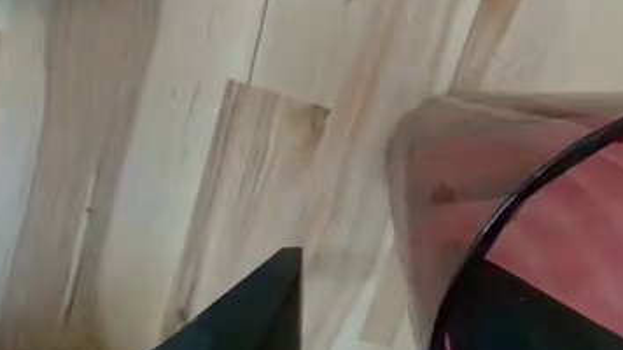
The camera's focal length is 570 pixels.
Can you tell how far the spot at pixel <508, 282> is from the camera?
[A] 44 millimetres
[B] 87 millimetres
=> [B]
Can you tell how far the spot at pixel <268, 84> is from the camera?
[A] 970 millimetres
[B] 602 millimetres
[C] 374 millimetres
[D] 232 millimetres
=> [D]
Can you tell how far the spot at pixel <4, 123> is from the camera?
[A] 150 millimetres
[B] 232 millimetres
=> [B]
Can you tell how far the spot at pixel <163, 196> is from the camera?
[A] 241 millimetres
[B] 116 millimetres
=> [A]
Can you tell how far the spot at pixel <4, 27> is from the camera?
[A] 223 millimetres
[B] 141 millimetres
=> [A]
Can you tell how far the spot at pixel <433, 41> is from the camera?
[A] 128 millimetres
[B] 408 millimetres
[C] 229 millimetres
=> [C]
